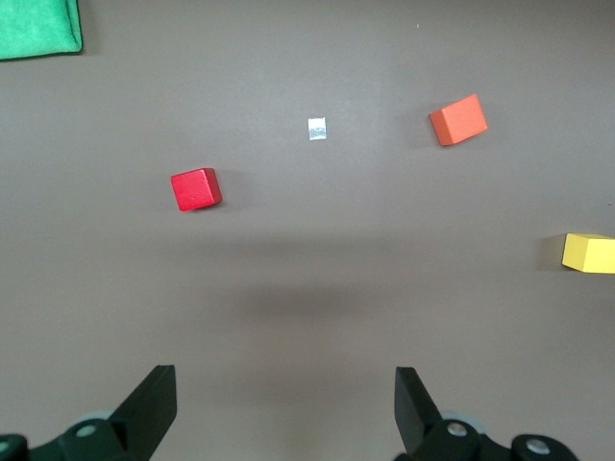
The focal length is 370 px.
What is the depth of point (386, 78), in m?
0.517
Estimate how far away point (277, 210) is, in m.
0.550
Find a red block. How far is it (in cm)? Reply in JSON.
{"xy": [195, 187], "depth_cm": 49.5}
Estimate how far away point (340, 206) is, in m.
0.550
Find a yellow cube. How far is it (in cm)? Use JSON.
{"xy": [588, 252], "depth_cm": 52.3}
